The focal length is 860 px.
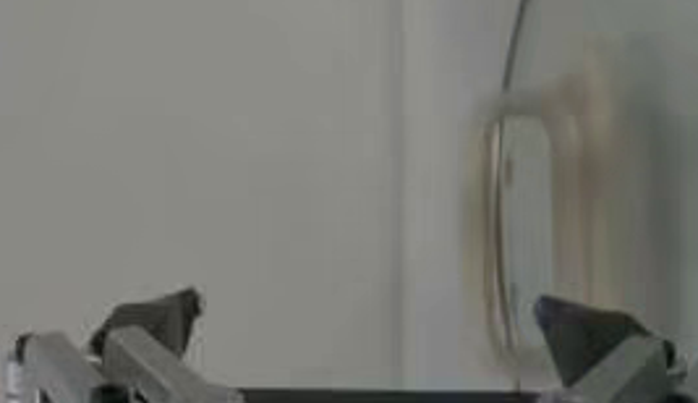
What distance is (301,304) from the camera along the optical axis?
625 mm

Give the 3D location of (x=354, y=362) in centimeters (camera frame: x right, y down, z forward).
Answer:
(0.4, 11.3, 63.4)

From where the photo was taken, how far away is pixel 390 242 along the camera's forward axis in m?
0.63

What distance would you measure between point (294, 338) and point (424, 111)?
0.19m

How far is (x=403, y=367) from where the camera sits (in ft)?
2.10

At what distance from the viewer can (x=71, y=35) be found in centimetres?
58.9

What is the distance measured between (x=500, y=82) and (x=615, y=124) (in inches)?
4.83

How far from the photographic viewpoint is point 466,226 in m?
0.49

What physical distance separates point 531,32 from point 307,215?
265 mm

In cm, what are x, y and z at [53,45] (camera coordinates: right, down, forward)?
(-20.6, -10.9, 58.9)

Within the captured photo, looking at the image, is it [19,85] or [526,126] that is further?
[19,85]

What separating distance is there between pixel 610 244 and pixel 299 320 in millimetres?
338

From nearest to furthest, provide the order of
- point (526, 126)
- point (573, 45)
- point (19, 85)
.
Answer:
point (573, 45) < point (526, 126) < point (19, 85)

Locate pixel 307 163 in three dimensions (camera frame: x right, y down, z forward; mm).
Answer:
(-30, -28, 616)

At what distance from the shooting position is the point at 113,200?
23.76 inches

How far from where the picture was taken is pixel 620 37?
1.050 feet

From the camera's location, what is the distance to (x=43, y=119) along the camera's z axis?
59.3 cm

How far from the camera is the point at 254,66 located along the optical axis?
605 millimetres

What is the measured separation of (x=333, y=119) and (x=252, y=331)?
0.16m

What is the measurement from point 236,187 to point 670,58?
375 mm

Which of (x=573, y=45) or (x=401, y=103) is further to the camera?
(x=401, y=103)

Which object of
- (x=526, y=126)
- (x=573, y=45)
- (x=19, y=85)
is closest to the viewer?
(x=573, y=45)
